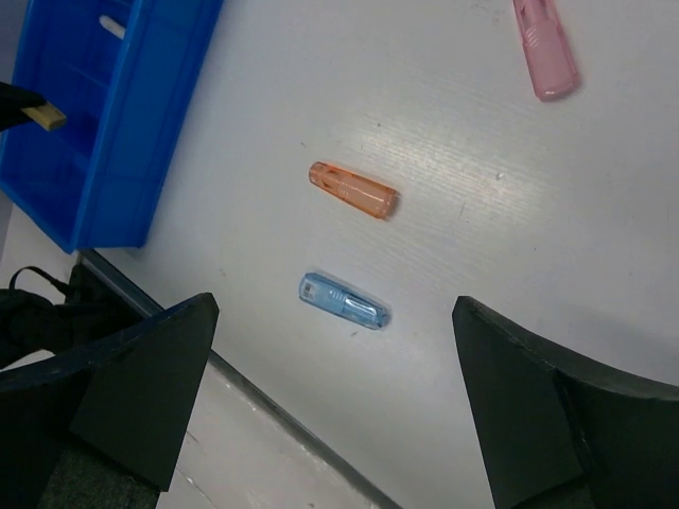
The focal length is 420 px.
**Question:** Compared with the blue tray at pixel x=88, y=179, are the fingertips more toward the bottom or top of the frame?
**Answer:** Bottom.

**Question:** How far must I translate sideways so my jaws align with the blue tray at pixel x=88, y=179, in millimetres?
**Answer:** Left: 253 mm.

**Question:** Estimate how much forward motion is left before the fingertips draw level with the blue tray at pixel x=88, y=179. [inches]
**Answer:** 9.2 in.

